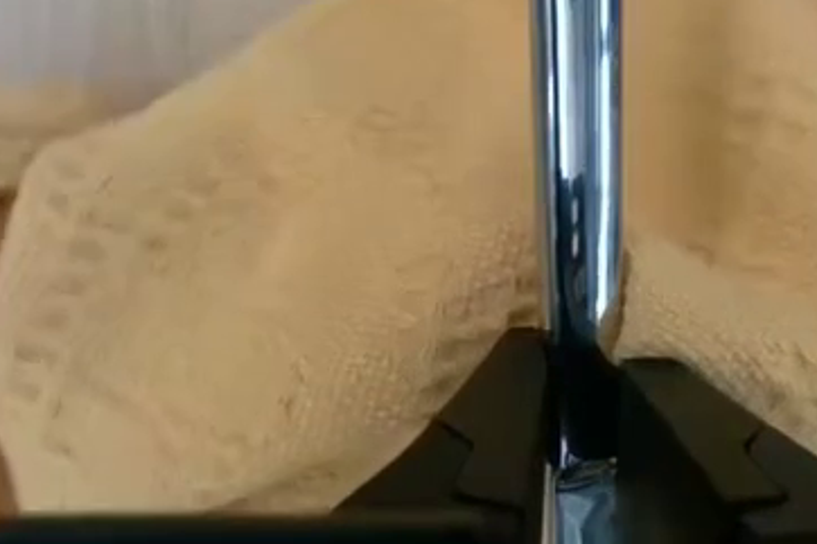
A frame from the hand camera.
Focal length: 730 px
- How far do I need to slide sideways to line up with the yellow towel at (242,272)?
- left: 5.6 centimeters
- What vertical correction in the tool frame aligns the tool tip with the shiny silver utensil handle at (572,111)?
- up: 3.9 centimeters
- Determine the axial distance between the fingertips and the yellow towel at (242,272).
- 2.1 centimeters
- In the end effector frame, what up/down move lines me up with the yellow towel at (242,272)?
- up: 0.7 centimeters
